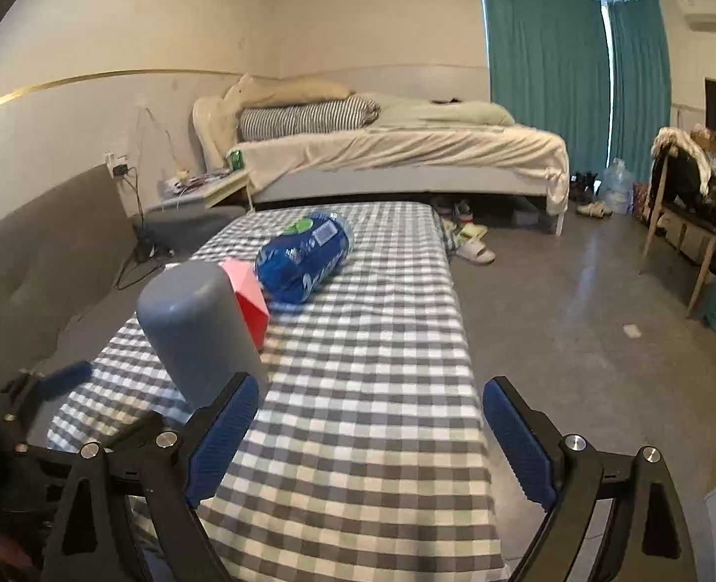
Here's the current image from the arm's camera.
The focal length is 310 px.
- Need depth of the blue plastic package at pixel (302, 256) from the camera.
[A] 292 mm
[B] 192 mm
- [A] 292 mm
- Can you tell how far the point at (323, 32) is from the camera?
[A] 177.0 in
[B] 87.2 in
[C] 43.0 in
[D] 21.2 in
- [B] 87.2 in
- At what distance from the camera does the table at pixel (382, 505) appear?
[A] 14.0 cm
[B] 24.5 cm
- [A] 14.0 cm
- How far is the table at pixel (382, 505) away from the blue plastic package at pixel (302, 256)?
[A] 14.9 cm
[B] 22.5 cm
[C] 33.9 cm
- [B] 22.5 cm
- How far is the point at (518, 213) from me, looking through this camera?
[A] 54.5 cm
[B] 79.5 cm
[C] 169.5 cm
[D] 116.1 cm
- [C] 169.5 cm
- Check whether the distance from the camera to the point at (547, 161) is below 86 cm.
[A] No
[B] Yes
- [A] No
